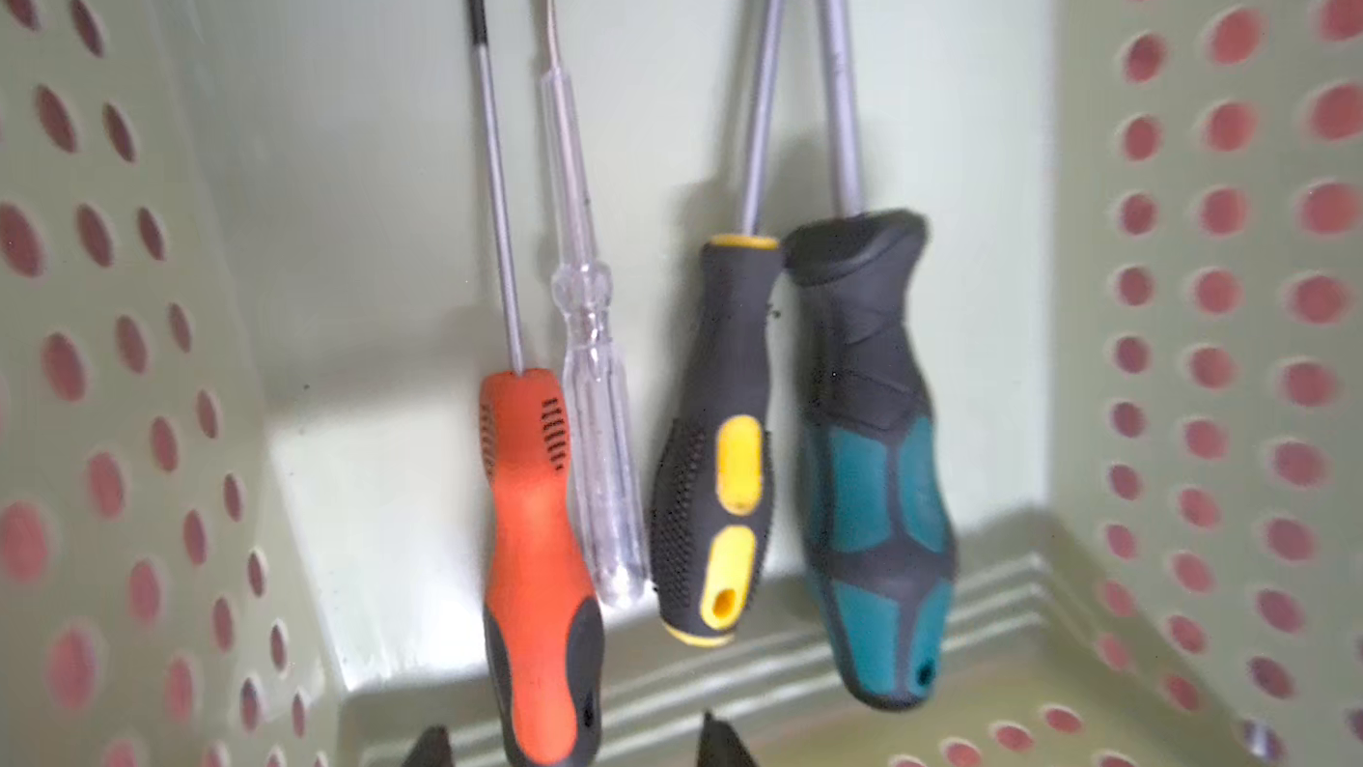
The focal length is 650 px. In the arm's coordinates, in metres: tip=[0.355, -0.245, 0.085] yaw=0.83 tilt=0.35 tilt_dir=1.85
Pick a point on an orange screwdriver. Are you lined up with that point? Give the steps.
Orange screwdriver: at (541, 591)
Spot straight below the gripper: (547, 591)
Error right in the picture ≈ -0.001 m
Error up in the picture ≈ 0.000 m
Picture right, in the arm's axes = (cos(yaw), sin(yaw)) = (cos(0.83), sin(0.83)) = (0.675, 0.738)
Picture up, in the arm's axes = (-sin(yaw), cos(yaw)) = (-0.738, 0.675)
Move = error right × picture right + error up × picture up = -0.001 × (0.675, 0.738) + 0.000 × (-0.738, 0.675) = (-0.001, -0.001) m
Goal = tip + move = (0.355, -0.245) + (-0.001, -0.001) = (0.354, -0.246) m
Distance to move = √((-0.001)² + (-0.001)²) = 0.001 m
Lined up (within 0.02 m)? 0.001 < 0.02, so yes
